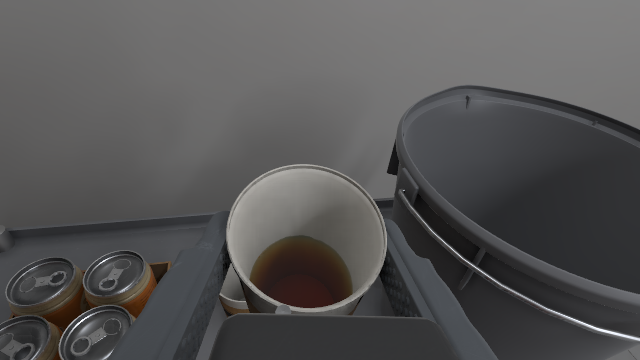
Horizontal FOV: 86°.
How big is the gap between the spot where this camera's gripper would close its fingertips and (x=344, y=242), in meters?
0.03

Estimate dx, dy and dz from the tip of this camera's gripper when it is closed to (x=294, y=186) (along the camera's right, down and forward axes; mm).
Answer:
(-6, -21, 6)

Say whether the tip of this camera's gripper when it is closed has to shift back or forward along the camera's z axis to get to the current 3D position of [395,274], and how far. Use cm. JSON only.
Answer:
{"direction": "back", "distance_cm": 4.1}

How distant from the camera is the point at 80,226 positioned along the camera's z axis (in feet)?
1.65

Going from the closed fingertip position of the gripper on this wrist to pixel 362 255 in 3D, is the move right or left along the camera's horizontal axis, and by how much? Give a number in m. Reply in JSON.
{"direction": "right", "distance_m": 0.027}

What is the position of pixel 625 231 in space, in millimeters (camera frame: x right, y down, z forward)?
(320, 54, 360)

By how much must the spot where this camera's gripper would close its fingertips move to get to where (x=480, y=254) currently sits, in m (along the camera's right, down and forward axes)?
(0.112, 0.024, 0.058)

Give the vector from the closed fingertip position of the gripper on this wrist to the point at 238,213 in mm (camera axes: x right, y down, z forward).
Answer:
(-27, -10, -21)

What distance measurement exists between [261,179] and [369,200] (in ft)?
0.17

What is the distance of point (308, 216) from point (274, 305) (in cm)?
7.5

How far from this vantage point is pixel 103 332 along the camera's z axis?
12.51 inches

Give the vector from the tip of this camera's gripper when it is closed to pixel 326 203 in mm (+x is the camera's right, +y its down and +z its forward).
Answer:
(10, -12, 10)

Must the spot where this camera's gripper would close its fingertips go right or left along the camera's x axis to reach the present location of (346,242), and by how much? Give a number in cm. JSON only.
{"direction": "right", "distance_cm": 2.1}

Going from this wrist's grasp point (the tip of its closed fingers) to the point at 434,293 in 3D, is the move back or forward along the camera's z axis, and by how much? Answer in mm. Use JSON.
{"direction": "back", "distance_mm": 58}

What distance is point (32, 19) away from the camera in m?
0.62

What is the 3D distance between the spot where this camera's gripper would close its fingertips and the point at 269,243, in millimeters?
28

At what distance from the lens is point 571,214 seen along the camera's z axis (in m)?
0.41

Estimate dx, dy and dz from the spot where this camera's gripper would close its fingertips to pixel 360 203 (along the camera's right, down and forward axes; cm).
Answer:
(2.6, -1.4, -0.6)

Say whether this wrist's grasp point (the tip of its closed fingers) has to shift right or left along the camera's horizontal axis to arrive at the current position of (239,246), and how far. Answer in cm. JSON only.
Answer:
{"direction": "left", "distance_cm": 2.7}

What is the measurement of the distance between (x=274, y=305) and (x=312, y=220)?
0.249ft
